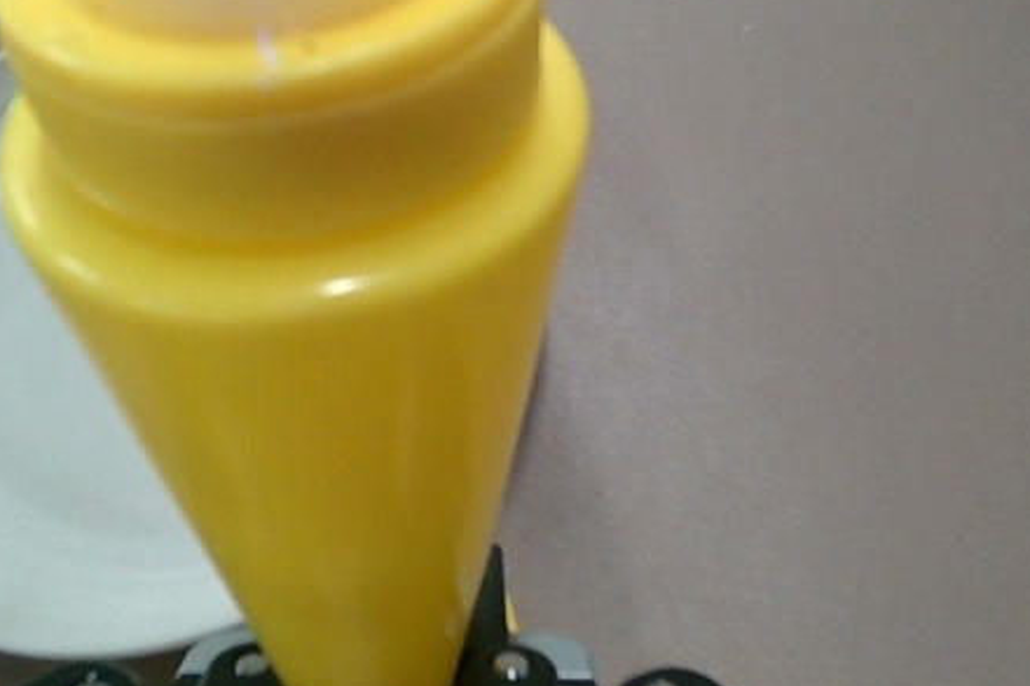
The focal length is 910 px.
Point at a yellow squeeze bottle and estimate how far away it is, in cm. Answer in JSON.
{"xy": [293, 143], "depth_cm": 5.9}
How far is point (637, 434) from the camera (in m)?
0.220
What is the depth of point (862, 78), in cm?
27.3
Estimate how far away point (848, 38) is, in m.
0.282
